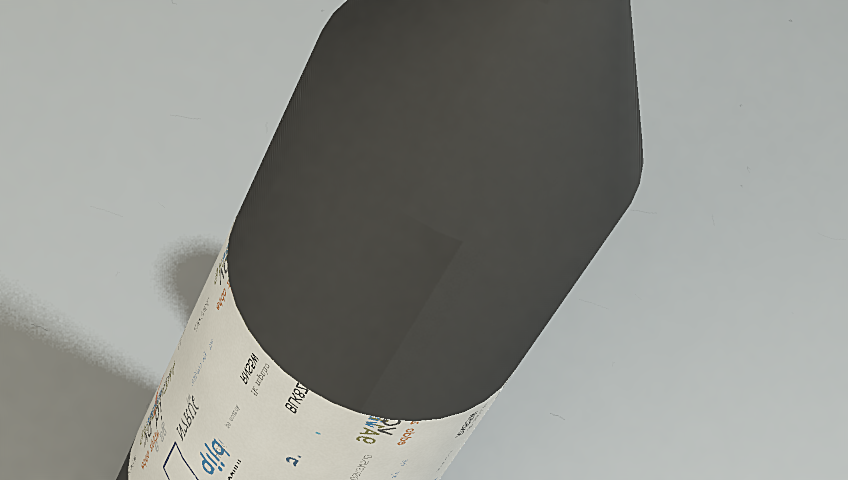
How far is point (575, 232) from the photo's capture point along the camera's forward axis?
1.577ft

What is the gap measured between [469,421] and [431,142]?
0.113 metres

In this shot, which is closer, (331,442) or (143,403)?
(331,442)

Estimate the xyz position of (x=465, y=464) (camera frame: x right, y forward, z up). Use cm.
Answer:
(1.5, 72.5, -8.1)

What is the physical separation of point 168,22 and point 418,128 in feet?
1.179

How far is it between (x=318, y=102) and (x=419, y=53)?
3.1 centimetres

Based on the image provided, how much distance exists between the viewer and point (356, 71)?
475 millimetres

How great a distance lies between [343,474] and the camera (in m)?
0.551

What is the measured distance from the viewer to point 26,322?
696 mm

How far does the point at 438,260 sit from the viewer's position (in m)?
0.478

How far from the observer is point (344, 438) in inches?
21.16

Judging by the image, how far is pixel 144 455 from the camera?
2.000 ft

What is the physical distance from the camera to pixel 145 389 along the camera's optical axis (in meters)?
0.697

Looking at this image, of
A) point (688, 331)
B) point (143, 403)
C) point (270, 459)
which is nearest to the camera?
point (270, 459)

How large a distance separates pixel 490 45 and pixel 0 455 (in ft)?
0.926

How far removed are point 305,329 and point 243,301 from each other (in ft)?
0.084

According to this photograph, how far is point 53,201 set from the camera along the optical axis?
0.731 metres

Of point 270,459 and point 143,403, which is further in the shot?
point 143,403

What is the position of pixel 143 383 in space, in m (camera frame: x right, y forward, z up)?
(-0.097, 0.698, -0.050)

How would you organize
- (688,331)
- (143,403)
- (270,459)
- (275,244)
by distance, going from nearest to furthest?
(275,244) → (270,459) → (143,403) → (688,331)

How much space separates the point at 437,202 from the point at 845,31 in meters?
0.531

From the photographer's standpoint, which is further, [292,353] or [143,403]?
[143,403]

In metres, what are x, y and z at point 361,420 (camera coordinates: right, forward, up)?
(-0.016, 0.531, -0.048)
